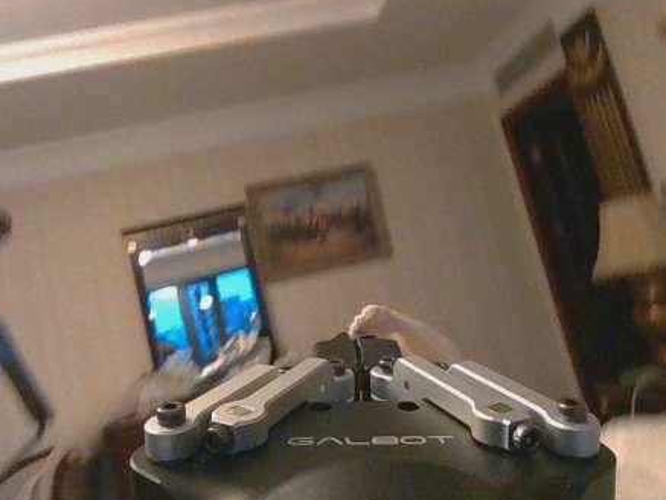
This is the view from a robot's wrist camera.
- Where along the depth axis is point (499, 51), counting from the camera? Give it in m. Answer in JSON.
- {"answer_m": 3.81}
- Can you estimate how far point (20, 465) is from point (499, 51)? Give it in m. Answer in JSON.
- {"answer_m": 3.77}
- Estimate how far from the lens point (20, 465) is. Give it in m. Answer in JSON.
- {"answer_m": 3.34}
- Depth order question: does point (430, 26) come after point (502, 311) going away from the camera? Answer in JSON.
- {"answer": false}
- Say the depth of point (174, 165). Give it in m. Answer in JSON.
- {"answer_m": 3.70}
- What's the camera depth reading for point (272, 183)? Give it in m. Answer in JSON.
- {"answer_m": 3.78}
